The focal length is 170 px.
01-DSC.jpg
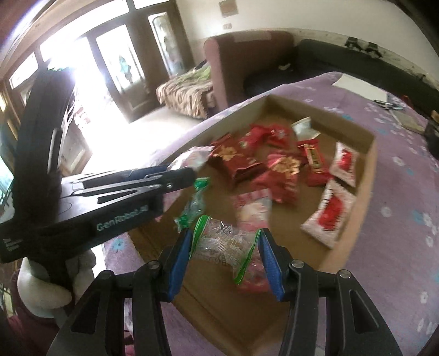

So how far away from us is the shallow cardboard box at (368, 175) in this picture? about 13.5cm
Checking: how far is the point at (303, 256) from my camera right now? about 13.1cm
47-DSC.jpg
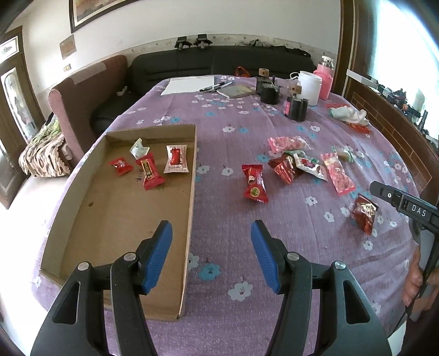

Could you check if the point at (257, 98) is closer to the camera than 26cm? no
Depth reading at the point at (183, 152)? about 28.4cm
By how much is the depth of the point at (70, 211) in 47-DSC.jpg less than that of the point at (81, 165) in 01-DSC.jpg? 178.6cm
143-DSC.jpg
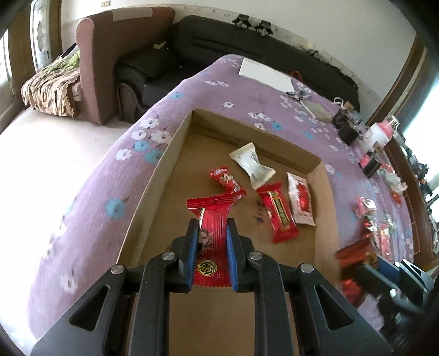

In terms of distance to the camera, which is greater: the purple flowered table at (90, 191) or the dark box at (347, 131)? the dark box
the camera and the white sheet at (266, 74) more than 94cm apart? no
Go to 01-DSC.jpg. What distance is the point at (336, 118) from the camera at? about 19.6cm
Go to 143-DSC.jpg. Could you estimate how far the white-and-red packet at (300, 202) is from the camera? about 18.9cm
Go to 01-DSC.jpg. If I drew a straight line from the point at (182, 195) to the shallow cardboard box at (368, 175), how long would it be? about 22.0cm
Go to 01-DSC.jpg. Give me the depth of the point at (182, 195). about 19.7cm
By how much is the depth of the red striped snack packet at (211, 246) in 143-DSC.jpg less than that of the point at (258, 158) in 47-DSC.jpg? 18.5cm
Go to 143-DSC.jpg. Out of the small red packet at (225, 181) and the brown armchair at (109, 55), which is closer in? the small red packet
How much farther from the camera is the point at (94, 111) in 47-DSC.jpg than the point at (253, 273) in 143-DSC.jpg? 100.9cm
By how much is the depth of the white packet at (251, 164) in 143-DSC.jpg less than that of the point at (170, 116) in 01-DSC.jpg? 188.5cm
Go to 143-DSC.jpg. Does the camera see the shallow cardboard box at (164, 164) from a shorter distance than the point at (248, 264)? no
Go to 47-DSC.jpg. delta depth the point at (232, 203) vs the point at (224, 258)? about 5.0cm
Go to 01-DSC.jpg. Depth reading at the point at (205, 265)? about 14.4cm
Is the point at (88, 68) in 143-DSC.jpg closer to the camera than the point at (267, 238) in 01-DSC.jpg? no
